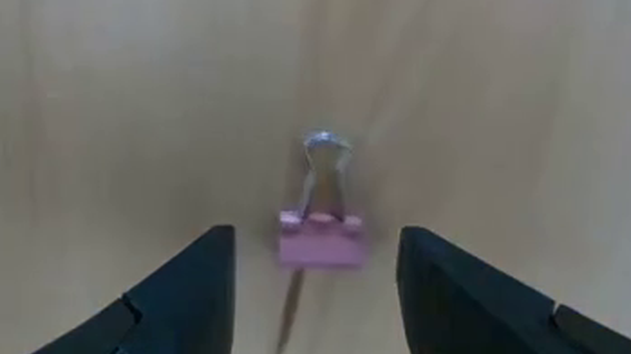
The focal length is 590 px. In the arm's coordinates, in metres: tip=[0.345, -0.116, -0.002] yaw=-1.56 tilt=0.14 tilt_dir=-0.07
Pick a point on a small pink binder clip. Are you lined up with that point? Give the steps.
Small pink binder clip: at (320, 239)
Going straight down, the gripper lands at: (302, 247)
Error right in the image ≈ 0.003 m
Error up in the image ≈ 0.002 m
Image right, in the arm's axes = (cos(yaw), sin(yaw)) = (cos(-1.56), sin(-1.56)) = (0.011, -1.000)
Image up, in the arm's axes = (-sin(yaw), cos(yaw)) = (1.000, 0.011)
Move = error right × image right + error up × image up = 0.003 × (0.011, -1.000) + 0.002 × (1.000, 0.011) = (0.002, -0.003) m
Goal = tip + move = (0.345, -0.116) + (0.002, -0.003) = (0.347, -0.119) m
Distance to move = √(0.002² + (-0.003)²) = 0.004 m
Lined up (within 0.02 m)? 0.004 < 0.02, so yes
